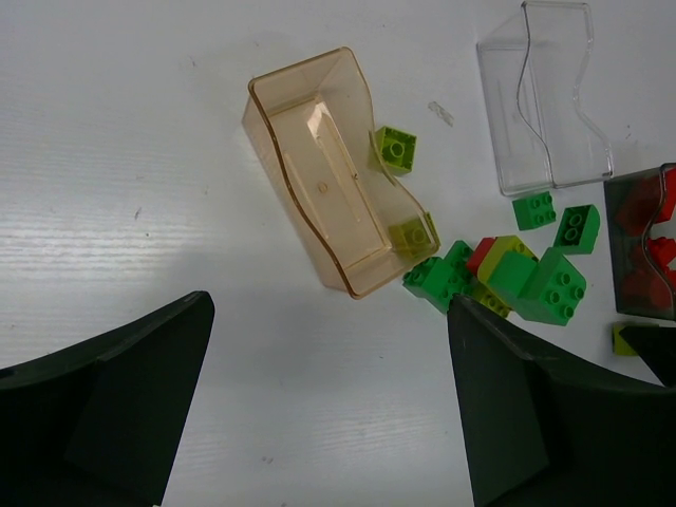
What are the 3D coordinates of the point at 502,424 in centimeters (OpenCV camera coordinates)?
(3.7, 3.7, 9.2)

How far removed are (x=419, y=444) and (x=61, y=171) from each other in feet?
1.17

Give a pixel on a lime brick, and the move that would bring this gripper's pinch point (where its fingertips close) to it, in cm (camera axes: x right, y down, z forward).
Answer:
[396,148], offset (5.6, -10.9, 20.3)

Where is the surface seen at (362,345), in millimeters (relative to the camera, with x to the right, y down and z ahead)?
(21, 75, 354)

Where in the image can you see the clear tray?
[549, 95]

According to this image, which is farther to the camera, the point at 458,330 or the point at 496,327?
the point at 458,330

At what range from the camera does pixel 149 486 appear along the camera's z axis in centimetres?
10.5

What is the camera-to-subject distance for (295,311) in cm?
33.3

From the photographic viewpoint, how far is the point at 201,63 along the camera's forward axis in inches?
12.28

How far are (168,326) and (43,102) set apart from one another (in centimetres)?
25.2

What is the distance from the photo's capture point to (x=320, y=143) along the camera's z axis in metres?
0.34

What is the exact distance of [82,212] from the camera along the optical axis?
0.28 meters

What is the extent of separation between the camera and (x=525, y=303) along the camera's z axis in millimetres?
294

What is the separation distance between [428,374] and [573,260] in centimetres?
21.0

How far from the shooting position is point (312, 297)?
1.111 ft

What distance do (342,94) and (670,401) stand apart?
316mm

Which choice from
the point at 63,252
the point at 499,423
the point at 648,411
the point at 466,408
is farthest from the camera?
the point at 63,252

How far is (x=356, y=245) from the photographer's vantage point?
0.35 m

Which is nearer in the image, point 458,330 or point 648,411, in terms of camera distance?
point 648,411
